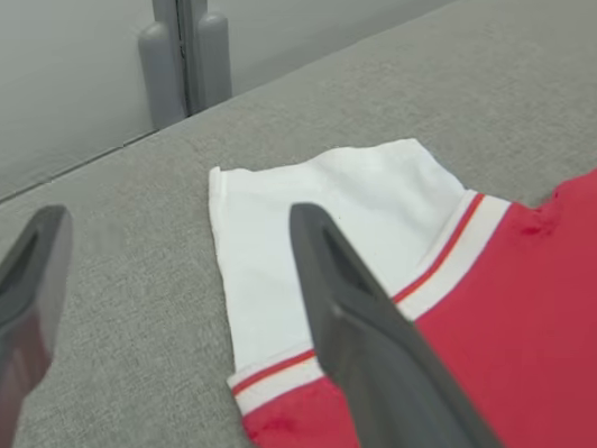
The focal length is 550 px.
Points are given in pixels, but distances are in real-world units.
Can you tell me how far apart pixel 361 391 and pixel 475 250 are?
0.681 ft

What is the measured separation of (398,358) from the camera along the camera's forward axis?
7.5 cm

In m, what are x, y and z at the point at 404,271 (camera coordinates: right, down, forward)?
(0.047, 0.021, 0.267)

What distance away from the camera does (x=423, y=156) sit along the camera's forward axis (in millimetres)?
298

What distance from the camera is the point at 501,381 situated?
0.240 metres

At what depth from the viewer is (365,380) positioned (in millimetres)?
76

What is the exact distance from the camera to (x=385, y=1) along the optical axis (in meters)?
0.719

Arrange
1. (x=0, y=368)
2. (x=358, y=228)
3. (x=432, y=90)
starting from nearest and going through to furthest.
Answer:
(x=0, y=368)
(x=358, y=228)
(x=432, y=90)

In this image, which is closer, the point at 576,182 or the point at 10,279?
the point at 10,279

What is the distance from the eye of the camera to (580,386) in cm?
24.2

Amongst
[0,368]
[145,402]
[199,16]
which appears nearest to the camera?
[0,368]

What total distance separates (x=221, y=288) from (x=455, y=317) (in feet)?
0.339

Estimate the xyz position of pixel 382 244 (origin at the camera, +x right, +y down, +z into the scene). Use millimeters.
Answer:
(39, 10, 277)

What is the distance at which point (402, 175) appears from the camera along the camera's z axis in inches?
11.56

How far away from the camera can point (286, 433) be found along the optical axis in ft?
0.721

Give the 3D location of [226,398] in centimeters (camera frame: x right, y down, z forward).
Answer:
(-3.0, 7.2, 22.7)

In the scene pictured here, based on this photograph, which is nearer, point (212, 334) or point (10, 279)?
point (10, 279)

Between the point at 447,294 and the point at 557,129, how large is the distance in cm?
14.2

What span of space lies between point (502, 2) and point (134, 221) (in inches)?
13.16

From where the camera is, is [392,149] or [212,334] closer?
[212,334]

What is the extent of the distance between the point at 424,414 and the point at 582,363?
0.683 ft

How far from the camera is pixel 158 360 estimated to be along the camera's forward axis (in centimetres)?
23.4

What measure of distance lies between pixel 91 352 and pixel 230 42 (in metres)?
0.477
